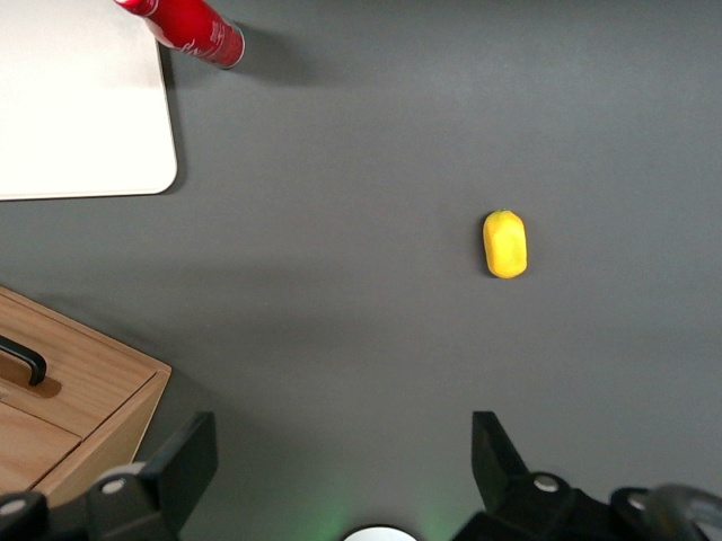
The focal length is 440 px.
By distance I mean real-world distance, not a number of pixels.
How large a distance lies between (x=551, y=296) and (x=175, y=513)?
0.525m

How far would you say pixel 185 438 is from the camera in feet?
0.397

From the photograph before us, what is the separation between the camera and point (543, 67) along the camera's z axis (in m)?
0.479

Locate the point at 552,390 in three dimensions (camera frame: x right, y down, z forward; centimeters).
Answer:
(25.4, 16.4, 59.1)

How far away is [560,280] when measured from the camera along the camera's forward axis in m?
0.547

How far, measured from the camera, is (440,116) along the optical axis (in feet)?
1.630

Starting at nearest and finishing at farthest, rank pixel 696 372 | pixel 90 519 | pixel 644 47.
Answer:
pixel 90 519, pixel 644 47, pixel 696 372

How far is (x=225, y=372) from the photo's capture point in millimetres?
600

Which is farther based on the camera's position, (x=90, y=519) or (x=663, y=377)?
(x=663, y=377)

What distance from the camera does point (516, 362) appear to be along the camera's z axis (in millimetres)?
581

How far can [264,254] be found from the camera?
55.0cm

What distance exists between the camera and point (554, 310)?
55.9 cm

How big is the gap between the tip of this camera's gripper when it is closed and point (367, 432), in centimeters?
49.7

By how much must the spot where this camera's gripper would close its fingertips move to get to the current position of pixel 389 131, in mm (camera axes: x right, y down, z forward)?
(37, -216, 348)

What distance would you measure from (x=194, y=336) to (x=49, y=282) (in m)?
0.203

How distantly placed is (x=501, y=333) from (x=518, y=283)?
70 mm

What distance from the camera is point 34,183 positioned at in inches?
20.97

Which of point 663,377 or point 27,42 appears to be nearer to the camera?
point 27,42

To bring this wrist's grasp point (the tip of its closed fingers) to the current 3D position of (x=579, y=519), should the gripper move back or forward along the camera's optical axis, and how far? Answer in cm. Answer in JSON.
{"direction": "back", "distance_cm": 6.6}

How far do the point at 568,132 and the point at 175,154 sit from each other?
1.514 ft

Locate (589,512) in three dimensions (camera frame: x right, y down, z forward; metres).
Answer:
(0.048, 0.052, 0.092)

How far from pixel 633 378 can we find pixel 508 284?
0.735 ft

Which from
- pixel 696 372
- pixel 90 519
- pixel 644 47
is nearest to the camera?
pixel 90 519

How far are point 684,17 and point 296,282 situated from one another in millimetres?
526

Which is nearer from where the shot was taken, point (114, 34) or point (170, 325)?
point (114, 34)

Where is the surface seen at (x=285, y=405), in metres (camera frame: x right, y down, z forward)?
(-0.113, 0.189, 0.611)

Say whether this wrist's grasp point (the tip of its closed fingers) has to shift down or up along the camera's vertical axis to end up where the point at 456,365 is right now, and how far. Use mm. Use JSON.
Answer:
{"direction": "down", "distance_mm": 74}
